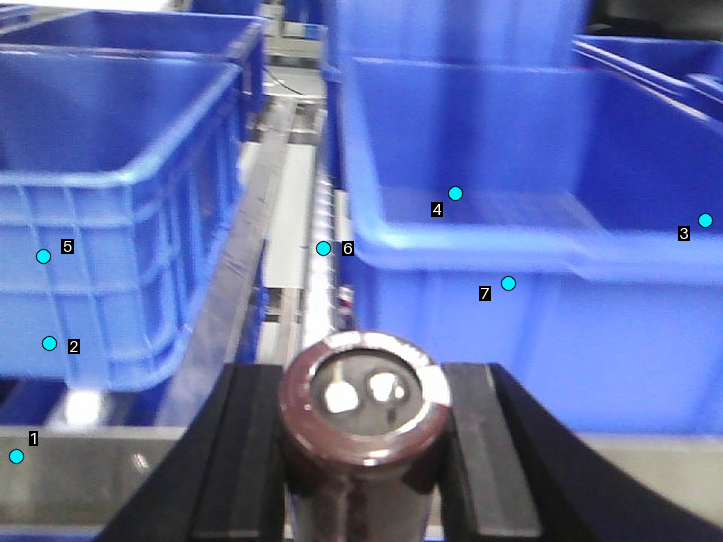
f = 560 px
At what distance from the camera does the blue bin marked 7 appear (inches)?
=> 12.7
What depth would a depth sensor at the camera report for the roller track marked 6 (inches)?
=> 25.0
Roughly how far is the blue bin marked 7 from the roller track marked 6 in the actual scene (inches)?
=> 13.3
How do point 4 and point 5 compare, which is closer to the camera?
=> point 5
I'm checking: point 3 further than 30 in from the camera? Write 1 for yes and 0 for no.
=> 0
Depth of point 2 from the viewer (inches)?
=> 15.1
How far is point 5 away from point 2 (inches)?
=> 2.8
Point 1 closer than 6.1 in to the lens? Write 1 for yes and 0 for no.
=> 0
